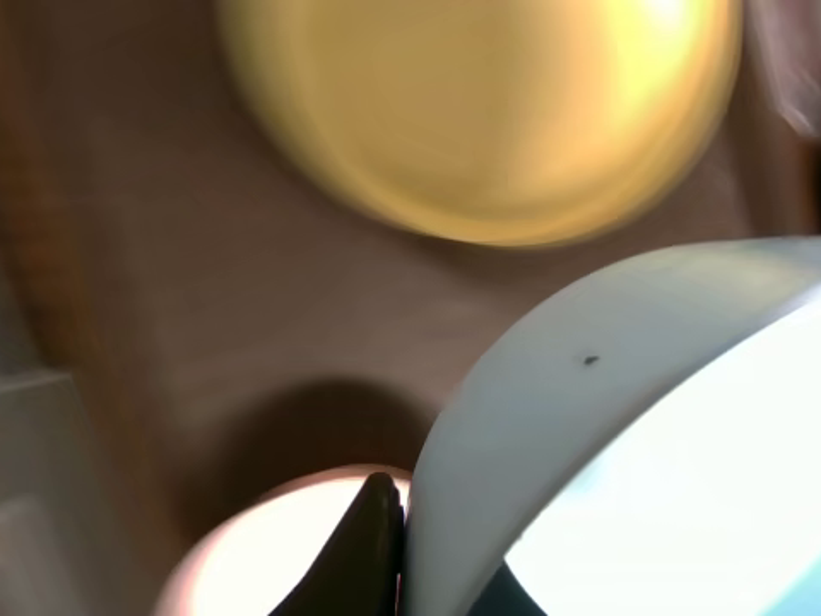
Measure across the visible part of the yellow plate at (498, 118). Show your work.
Actual span ≈ 19.2 cm
Edges: (265, 123), (717, 123)
Span in pixels = 717 - 265 = 452 px
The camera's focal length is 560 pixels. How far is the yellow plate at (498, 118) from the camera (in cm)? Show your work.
Depth = focal length · actual span / span in pixels = 560 · 19.2 / 452 = 23.8 cm
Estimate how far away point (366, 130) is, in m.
0.23
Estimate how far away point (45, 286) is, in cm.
22.5
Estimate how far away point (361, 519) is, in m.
0.08
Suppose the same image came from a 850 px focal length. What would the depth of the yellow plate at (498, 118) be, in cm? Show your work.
Depth = focal length · actual span / span in pixels = 850 · 19.2 / 452 = 36.1 cm
